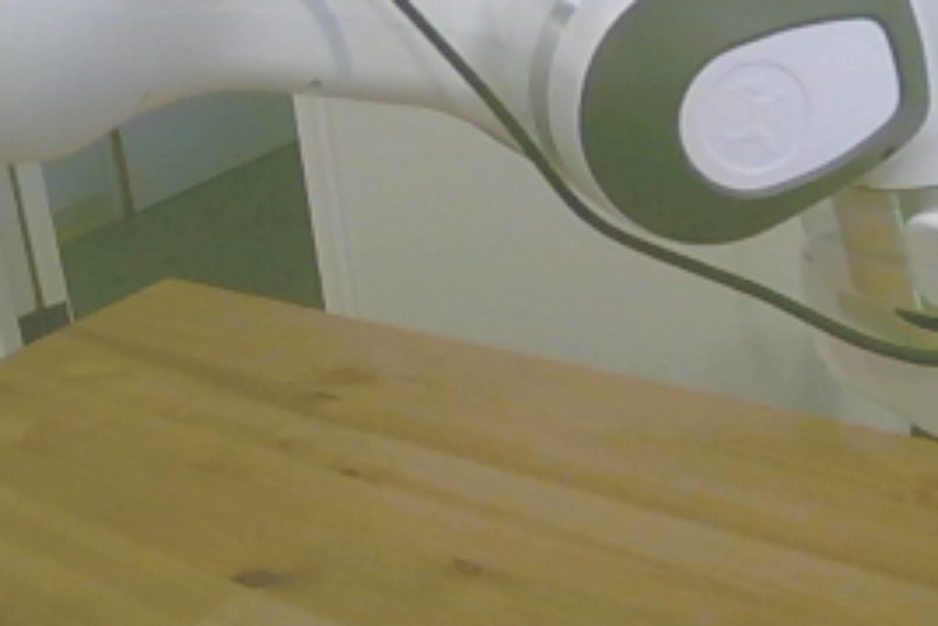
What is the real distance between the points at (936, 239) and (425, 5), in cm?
19.2
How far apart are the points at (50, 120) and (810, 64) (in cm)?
21.7
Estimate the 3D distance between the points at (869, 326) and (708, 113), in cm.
19.0
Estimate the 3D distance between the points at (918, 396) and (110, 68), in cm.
33.6
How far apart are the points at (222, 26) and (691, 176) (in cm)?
16.5
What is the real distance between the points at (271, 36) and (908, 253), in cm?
22.6
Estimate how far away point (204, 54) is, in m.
0.460
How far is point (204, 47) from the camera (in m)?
0.458
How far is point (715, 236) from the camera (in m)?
0.419
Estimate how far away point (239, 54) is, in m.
0.477
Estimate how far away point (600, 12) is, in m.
0.416
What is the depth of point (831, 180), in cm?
40.9
